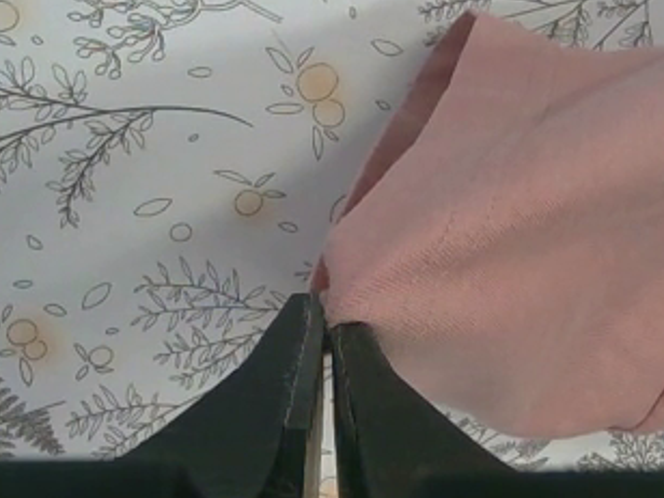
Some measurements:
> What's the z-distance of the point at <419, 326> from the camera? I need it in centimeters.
Depth: 14.9 cm.
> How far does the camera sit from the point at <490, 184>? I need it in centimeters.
About 16.1 cm from the camera.
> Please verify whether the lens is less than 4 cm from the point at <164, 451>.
No
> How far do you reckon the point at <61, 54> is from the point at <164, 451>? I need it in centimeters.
The distance is about 19.1 cm.
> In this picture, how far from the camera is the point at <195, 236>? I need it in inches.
About 10.2 in.
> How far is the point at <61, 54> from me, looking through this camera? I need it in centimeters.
24.5 cm, roughly.
